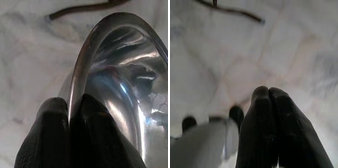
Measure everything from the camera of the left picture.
Which of these two is further from the camera: point [92, 46], the steel bowl at [131, 107]?
Answer:
the steel bowl at [131, 107]
How far does the camera sit from point [106, 117]? Roughly is fine.
Answer:
approx. 7cm
depth of point [162, 164]
Roughly is fine.
Answer:
approx. 21cm
Looking at this photo, what's the depth of point [8, 57]? Roughly is fine.
Answer:
approx. 75cm
